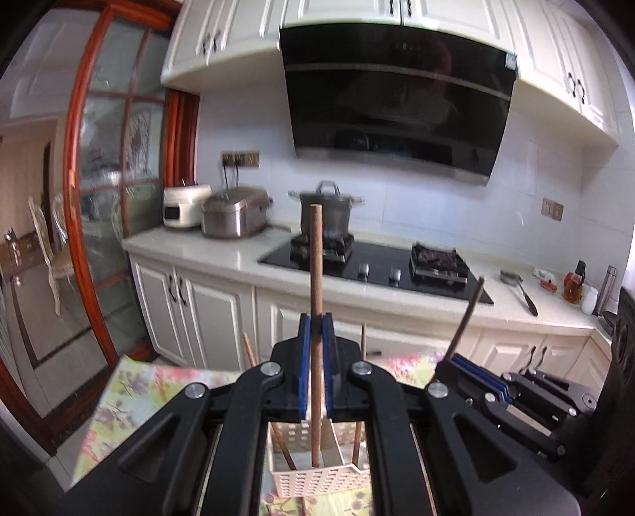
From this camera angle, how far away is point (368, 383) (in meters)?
0.071

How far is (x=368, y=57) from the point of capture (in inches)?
25.35

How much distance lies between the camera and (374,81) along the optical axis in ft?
2.348

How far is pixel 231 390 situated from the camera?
67 mm

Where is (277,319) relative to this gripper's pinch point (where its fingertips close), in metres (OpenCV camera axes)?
(-0.131, 0.159, 0.670)

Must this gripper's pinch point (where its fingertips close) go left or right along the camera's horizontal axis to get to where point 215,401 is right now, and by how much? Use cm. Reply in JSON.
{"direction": "left", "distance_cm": 3.3}

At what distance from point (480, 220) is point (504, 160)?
346mm

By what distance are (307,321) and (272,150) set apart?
1254mm

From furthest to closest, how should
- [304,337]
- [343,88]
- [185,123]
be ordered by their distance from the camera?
[185,123] > [343,88] > [304,337]

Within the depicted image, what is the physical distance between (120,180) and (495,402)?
1.543 m

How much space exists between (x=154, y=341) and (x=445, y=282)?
1476 millimetres

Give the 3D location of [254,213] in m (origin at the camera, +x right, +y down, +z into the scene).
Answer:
(-0.277, -0.214, 1.055)

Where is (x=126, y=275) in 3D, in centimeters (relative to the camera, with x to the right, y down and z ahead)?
(-111.7, 8.2, 112.0)

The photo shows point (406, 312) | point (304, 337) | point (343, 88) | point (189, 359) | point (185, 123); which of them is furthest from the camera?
point (185, 123)

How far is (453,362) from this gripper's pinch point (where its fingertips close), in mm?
98

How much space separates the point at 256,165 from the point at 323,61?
2.252 feet

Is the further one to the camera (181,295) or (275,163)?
(275,163)

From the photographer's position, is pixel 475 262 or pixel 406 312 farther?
pixel 475 262

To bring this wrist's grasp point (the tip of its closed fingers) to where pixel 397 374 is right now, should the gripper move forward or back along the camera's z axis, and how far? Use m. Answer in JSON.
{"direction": "forward", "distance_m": 0.366}

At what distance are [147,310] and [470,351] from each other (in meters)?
1.450

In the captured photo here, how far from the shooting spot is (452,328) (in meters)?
0.631

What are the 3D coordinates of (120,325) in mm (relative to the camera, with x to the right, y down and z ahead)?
(-1179, 384, 1084)

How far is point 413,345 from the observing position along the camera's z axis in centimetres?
68.4

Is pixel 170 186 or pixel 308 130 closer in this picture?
pixel 308 130

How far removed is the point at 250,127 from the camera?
3.854ft

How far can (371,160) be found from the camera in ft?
3.322

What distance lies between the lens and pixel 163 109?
108.0cm
